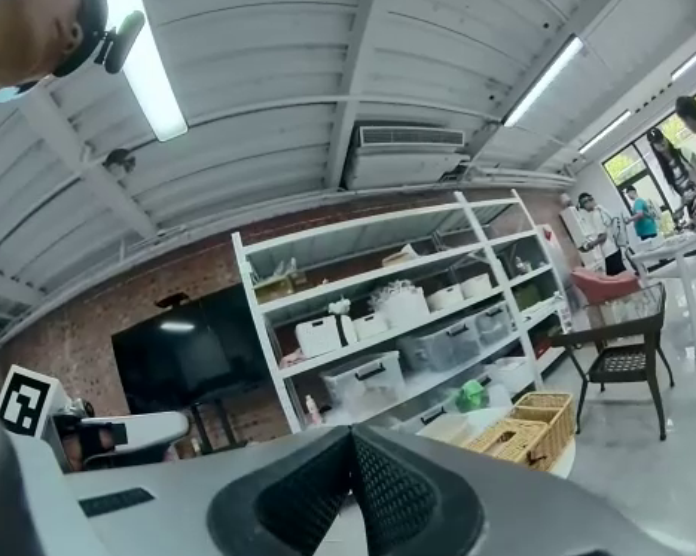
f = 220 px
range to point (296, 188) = 2.57 metres
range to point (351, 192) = 2.42 metres
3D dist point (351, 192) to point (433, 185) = 1.15 metres
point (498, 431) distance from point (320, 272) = 1.94 metres
